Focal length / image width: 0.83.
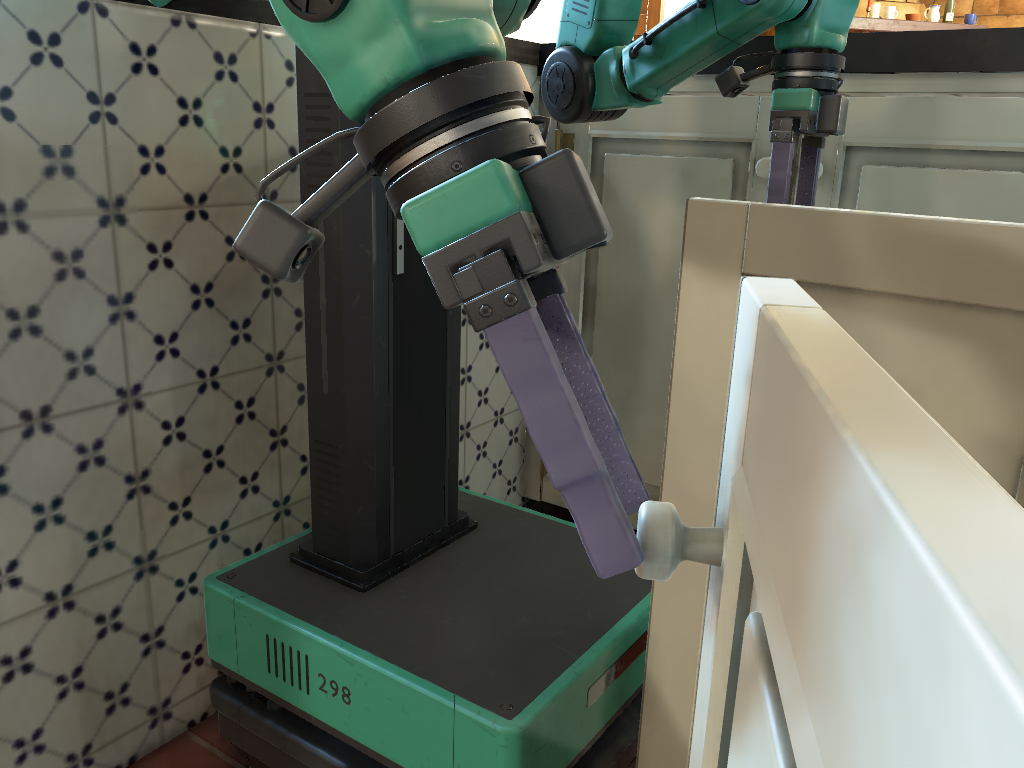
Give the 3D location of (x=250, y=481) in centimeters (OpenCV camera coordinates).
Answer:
(-33.3, 12.4, 108.9)

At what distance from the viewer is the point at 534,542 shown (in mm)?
1077

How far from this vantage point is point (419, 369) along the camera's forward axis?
0.969m

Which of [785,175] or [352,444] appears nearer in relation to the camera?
[785,175]

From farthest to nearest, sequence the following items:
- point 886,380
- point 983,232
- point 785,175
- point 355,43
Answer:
point 785,175 > point 983,232 > point 355,43 > point 886,380

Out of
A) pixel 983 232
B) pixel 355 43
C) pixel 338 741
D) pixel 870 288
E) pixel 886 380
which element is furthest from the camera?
pixel 338 741

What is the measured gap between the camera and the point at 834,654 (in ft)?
0.483

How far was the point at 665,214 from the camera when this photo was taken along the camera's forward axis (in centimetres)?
136.9

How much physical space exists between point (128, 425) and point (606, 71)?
0.663 m

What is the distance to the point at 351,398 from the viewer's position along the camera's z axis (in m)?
0.911

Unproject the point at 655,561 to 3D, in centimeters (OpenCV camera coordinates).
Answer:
(5.3, 6.6, 31.8)

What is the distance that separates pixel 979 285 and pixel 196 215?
0.775m

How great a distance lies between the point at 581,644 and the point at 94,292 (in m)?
0.610

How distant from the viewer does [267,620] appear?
0.902m

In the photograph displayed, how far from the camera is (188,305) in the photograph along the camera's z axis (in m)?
0.967

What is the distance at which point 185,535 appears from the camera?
1.022 m

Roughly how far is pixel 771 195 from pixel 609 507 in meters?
0.629

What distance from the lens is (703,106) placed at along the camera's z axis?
1.296 metres

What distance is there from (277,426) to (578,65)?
1.910 ft

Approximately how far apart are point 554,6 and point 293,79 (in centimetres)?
88.7

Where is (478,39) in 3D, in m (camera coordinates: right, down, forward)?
(-0.012, -0.122, 0.304)

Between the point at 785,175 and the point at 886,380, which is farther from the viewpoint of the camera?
the point at 785,175

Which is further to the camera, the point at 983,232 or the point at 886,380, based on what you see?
the point at 983,232
